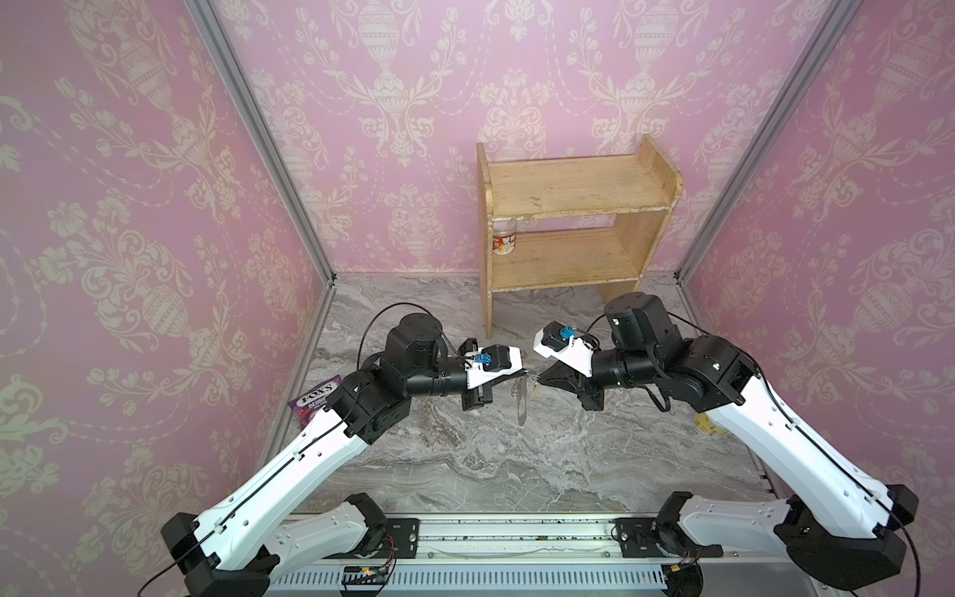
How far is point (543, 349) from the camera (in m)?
0.522
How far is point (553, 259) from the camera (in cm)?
98.1
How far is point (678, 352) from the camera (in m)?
0.478
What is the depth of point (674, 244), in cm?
118.1
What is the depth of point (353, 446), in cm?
44.8
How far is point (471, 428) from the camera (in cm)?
89.9
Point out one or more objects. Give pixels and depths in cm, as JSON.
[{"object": "wooden two-tier shelf", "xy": [612, 261], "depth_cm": 97.1}]
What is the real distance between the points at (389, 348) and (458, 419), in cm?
49.6
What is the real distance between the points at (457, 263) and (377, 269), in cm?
27.9
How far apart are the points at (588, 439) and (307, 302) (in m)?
0.913
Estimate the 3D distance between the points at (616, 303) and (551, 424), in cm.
49.5
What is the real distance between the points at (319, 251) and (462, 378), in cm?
86.0
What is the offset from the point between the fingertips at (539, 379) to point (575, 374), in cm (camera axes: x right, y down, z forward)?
4.3, -2.0, -6.9
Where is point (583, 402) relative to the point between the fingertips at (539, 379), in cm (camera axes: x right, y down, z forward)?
5.6, 2.3, -6.3
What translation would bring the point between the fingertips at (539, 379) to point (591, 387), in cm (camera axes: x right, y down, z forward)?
6.4, -0.4, -8.1
